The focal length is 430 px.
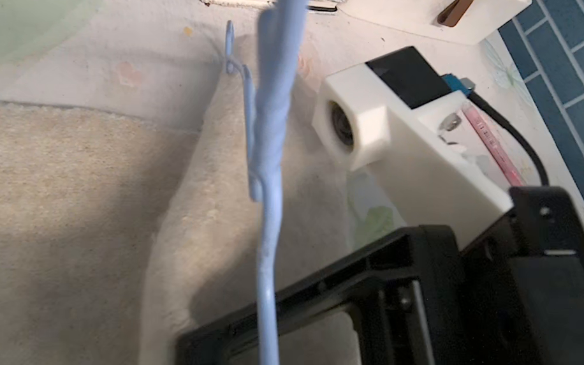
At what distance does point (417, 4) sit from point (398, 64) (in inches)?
11.47

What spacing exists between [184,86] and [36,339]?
153 millimetres

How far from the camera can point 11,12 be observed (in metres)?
0.213

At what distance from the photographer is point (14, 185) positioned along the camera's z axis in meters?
0.179

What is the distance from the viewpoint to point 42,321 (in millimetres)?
162

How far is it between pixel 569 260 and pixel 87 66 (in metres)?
0.230

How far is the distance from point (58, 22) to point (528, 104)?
1.919 feet

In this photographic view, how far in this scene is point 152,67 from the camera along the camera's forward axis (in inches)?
9.92

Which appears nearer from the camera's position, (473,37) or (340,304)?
(340,304)

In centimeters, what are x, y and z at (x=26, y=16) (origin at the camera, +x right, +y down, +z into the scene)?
(-14.4, -8.4, 21.7)

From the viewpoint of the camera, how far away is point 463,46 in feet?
1.809

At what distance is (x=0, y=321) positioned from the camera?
15.4cm

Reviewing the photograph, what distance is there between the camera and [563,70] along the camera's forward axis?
2.098ft

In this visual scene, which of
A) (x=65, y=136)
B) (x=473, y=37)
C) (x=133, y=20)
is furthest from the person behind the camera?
(x=473, y=37)

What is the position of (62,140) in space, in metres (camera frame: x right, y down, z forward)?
(-0.113, -0.020, 0.203)

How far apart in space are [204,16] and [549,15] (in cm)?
58.2

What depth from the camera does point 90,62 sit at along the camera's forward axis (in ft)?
0.752

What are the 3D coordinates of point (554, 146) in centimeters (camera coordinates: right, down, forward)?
(35.2, -4.8, 59.4)

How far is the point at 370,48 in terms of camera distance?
0.415 meters

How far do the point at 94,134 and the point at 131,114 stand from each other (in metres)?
0.026

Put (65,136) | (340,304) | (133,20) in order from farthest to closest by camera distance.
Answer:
(133,20) → (65,136) → (340,304)
